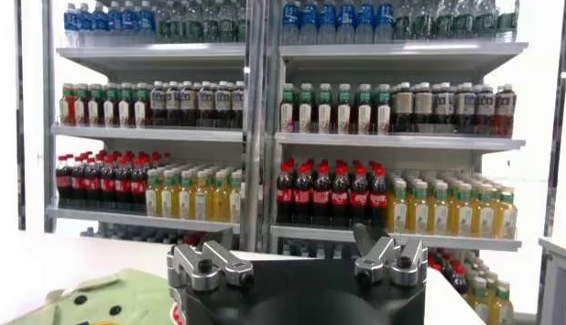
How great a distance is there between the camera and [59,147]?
2.030m

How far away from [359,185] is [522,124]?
87.2 cm

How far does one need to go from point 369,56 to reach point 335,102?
211 mm

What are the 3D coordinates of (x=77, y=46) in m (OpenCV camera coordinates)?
(-0.919, -0.519, 1.367)

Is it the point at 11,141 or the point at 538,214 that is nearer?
the point at 538,214

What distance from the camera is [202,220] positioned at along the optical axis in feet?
3.977

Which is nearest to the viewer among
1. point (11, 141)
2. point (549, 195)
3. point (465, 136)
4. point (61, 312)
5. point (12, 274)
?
point (61, 312)

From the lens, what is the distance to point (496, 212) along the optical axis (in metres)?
1.041

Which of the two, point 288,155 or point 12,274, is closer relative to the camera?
point 12,274

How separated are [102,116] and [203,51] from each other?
53.8cm

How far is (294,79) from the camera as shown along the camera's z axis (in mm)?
1396

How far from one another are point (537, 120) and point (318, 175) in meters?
1.055

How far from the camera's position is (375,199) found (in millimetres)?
1106

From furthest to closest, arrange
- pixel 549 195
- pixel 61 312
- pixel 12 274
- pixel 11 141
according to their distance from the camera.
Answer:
pixel 11 141, pixel 549 195, pixel 12 274, pixel 61 312

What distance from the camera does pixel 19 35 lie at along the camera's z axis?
4.017ft

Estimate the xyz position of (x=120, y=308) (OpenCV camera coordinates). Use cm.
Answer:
(-20.2, 18.2, 37.4)

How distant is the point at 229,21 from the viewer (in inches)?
48.67

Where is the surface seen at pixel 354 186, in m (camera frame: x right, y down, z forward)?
(0.267, 0.089, 1.122)

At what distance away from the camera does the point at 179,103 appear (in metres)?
1.260

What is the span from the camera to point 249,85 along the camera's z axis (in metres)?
1.096

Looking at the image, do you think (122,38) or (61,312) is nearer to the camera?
(61,312)

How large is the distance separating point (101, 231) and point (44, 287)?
1.064 meters

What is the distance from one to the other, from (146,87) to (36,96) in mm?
1286
